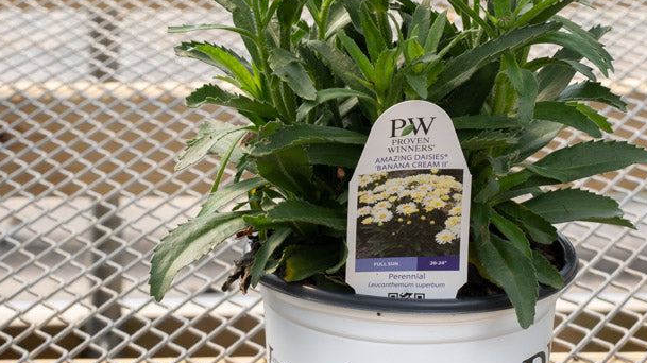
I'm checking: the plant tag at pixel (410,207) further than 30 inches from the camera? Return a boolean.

true

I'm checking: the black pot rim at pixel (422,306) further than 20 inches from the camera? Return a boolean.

true

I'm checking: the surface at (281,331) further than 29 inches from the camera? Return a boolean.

true

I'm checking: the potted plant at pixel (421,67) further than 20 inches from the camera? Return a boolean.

true

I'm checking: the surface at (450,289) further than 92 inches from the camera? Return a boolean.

false

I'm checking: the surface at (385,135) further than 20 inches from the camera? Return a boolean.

true

